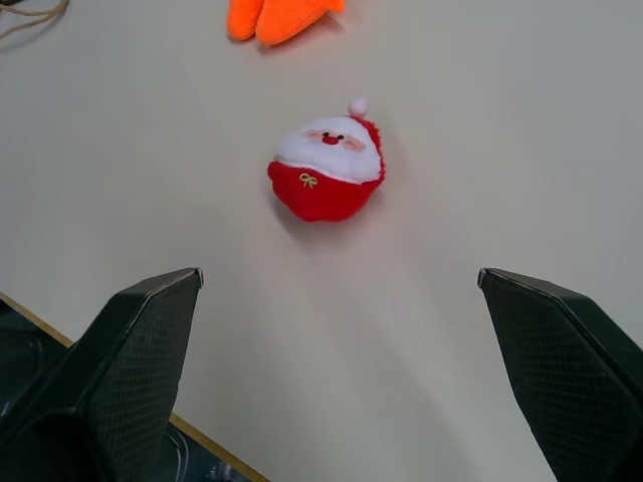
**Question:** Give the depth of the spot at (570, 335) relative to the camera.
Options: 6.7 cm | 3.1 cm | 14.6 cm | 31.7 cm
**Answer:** 6.7 cm

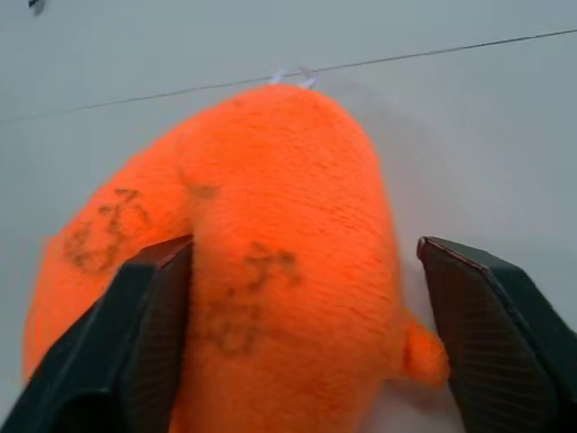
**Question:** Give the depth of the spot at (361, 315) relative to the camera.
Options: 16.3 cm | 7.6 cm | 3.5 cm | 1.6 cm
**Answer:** 7.6 cm

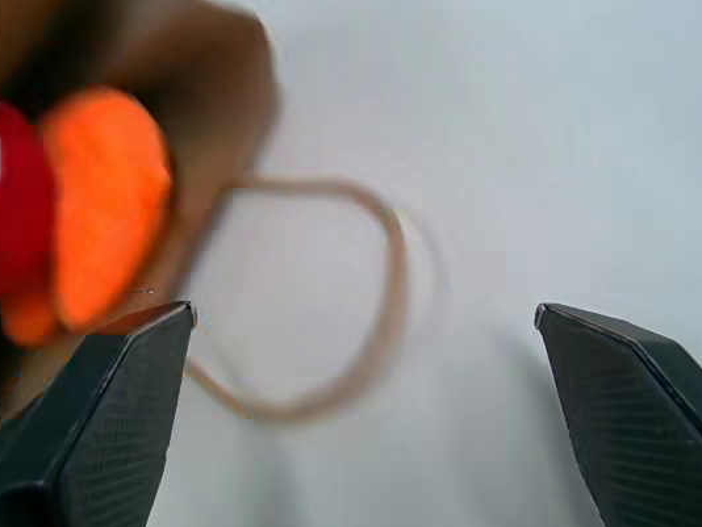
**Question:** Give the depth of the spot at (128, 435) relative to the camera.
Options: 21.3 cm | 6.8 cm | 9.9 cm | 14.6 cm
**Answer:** 6.8 cm

